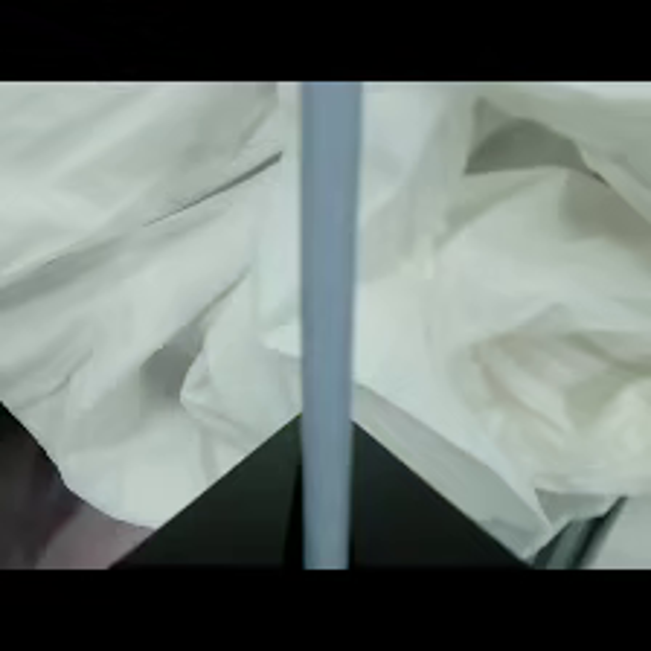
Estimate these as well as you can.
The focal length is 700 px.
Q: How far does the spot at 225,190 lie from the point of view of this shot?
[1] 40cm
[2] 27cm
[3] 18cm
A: 1
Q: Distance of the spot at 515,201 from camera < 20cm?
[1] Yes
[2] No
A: 2
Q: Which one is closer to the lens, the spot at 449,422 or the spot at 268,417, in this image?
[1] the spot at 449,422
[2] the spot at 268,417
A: 1
